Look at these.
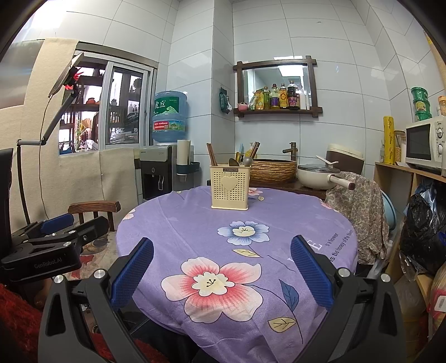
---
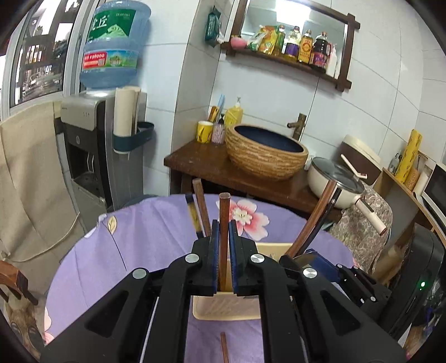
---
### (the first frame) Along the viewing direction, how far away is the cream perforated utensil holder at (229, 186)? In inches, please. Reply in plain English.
Roughly 23.2 in from the viewpoint.

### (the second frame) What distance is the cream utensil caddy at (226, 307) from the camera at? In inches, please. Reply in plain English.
It's roughly 6.8 in from the lens.

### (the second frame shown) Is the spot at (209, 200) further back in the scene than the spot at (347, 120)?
no

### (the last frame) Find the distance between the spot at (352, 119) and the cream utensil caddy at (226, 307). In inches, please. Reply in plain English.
About 44.0 in.

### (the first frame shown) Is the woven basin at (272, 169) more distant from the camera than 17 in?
yes

